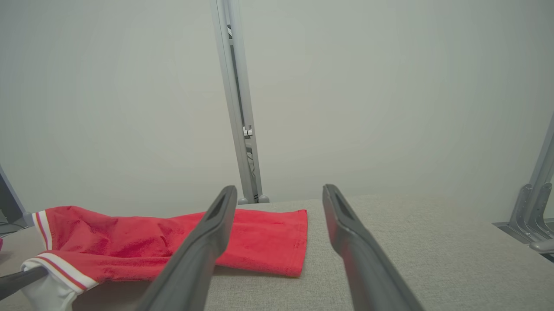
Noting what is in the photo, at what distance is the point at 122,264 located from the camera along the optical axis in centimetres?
23.7

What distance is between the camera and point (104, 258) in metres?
0.23

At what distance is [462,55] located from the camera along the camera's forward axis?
1.863 ft

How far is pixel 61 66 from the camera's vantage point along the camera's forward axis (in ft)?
2.05

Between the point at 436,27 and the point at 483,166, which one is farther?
the point at 483,166

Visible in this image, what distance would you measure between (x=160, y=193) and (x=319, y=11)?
0.77 meters

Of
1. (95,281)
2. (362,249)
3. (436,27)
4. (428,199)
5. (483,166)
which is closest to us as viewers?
(362,249)

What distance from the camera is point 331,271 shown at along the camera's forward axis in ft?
0.87

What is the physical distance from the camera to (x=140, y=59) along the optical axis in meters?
0.62

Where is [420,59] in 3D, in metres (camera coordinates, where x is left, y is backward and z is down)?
(-0.405, -0.582, -0.265)

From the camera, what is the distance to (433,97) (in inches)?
24.01

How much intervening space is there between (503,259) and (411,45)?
1.785ft

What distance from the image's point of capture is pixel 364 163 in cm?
69.2

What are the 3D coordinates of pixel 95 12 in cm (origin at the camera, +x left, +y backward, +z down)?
(51.2, -57.8, -40.4)

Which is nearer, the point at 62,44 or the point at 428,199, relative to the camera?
the point at 428,199

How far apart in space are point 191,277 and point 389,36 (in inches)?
27.84

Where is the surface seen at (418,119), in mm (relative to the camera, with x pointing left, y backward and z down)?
(-429, -632, -106)

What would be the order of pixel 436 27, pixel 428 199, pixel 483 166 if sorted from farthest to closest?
pixel 483 166
pixel 436 27
pixel 428 199

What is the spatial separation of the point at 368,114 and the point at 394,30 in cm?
23.1

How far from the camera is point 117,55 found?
617 mm

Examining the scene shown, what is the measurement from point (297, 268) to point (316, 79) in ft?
1.70

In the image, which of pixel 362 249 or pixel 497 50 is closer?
pixel 362 249
